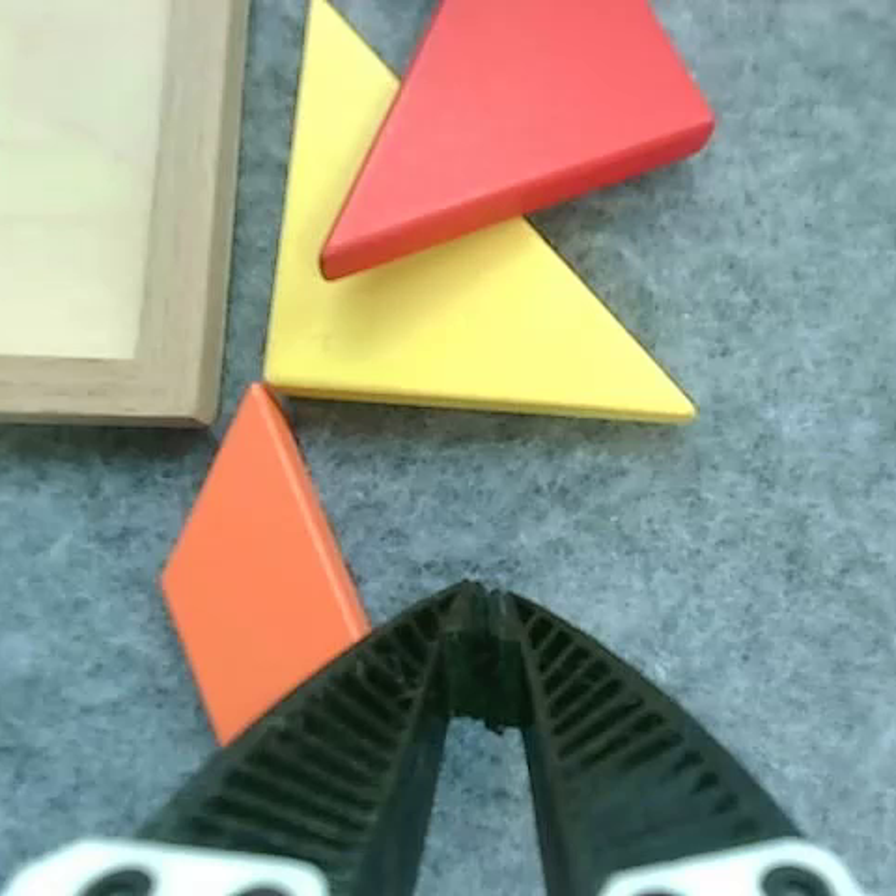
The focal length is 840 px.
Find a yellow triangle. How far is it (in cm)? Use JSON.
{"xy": [465, 325], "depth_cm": 13.5}
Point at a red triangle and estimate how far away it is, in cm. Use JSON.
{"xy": [512, 114], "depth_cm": 13.2}
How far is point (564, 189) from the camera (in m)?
0.13
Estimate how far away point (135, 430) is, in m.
0.14
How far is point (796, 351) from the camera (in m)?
0.14
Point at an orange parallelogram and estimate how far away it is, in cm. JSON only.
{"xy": [260, 562], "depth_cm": 12.8}
